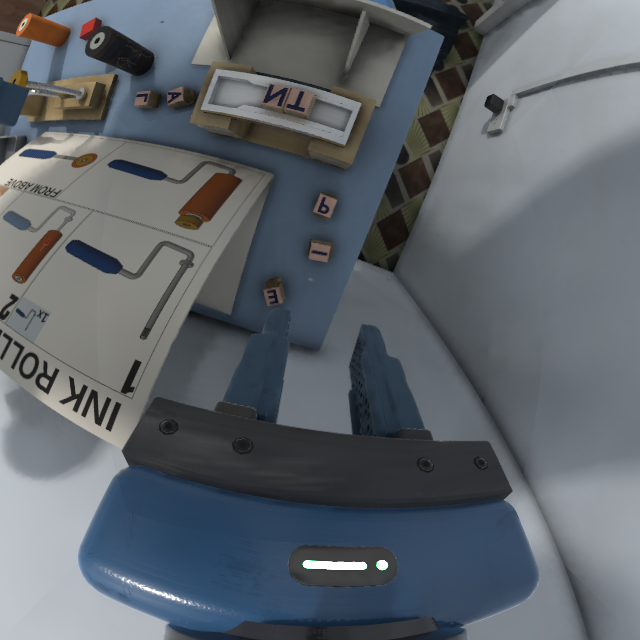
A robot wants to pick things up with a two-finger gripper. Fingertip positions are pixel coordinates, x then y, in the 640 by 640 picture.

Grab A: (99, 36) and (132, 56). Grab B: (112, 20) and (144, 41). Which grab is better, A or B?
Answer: A

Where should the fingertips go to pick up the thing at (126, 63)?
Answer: [[98, 69], [129, 27]]

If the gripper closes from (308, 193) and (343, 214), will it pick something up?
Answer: Yes

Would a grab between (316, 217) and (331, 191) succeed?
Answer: Yes

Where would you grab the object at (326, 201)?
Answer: [[308, 198], [341, 211]]

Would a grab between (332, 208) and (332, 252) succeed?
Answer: No

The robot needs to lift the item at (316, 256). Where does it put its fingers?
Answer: [[301, 245], [337, 251]]

